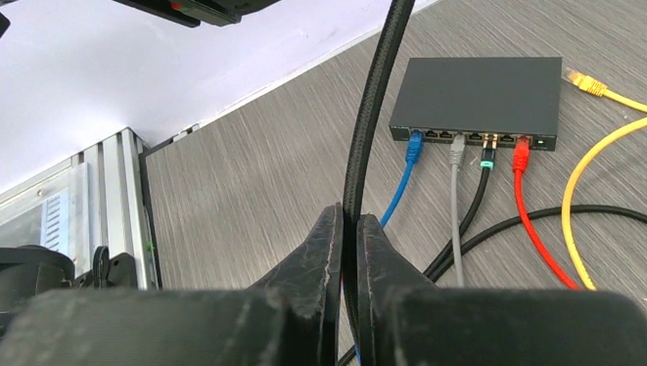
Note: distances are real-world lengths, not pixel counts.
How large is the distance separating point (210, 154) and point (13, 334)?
512 millimetres

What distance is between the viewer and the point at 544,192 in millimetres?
358

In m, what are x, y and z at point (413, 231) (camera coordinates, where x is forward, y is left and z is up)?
(0.382, -0.083, -0.044)

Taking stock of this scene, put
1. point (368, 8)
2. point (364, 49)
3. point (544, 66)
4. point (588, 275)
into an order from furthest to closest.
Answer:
point (368, 8) → point (364, 49) → point (544, 66) → point (588, 275)

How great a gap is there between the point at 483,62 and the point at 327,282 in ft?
1.35

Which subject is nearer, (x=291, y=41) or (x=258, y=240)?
(x=258, y=240)

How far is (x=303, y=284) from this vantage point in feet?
0.28

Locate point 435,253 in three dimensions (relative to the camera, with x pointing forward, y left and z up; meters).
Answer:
(0.363, -0.098, -0.062)

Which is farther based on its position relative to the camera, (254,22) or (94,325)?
(254,22)

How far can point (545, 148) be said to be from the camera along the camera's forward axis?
375 millimetres

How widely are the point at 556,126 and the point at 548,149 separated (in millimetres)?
24

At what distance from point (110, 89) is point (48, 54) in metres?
0.08

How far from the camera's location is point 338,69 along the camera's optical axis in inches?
21.20

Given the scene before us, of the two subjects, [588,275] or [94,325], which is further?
[588,275]

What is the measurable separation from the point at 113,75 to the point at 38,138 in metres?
0.14

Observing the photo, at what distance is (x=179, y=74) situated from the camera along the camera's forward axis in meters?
0.59

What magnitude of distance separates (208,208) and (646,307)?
414 mm

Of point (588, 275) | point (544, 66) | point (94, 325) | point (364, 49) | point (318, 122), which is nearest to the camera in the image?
point (94, 325)

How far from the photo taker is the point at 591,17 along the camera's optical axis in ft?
1.47

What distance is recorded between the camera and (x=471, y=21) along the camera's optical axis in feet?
1.66

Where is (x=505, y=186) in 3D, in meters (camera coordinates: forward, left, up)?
(0.374, -0.167, -0.003)

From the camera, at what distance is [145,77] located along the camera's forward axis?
574 millimetres

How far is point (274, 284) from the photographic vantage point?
3.30 inches
